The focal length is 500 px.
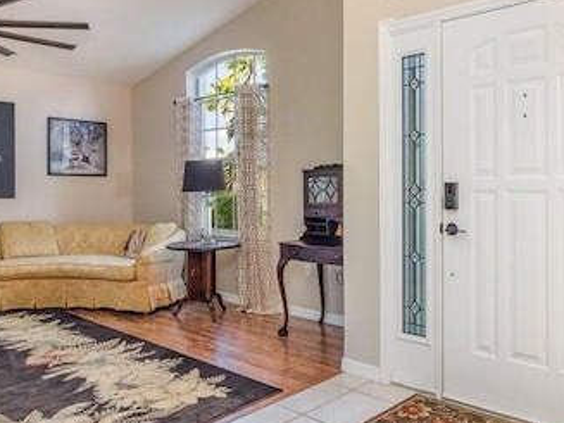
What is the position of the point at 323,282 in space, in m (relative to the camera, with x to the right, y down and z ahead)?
(0.41, 0.65, 4.67)

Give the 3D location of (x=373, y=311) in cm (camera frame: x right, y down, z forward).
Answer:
(60, 64, 320)

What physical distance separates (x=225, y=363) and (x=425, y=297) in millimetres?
1548

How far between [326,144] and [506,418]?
112 inches

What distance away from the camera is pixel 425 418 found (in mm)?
2631

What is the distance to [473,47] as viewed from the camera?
8.65 feet

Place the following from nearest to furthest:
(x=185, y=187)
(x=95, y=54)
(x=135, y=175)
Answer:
(x=185, y=187) < (x=95, y=54) < (x=135, y=175)

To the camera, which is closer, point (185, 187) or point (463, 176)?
point (463, 176)

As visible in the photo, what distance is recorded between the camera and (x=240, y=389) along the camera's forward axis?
3207 mm

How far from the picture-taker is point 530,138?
2.43m

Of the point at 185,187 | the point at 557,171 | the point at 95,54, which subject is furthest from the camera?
the point at 95,54

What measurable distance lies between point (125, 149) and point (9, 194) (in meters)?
1.48

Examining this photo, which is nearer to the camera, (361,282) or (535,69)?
(535,69)

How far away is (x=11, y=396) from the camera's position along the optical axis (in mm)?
3307

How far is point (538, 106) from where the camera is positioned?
2.39m

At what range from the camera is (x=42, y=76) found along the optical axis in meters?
6.43

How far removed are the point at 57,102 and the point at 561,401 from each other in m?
6.27

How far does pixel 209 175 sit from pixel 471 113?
2781mm

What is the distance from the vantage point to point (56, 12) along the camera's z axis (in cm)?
509

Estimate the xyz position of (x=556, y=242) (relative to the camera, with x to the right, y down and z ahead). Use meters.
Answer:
(1.38, 0.16, 2.38)

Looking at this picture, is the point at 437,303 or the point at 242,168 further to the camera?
the point at 242,168

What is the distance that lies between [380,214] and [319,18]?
2.43 m

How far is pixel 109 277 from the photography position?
210 inches
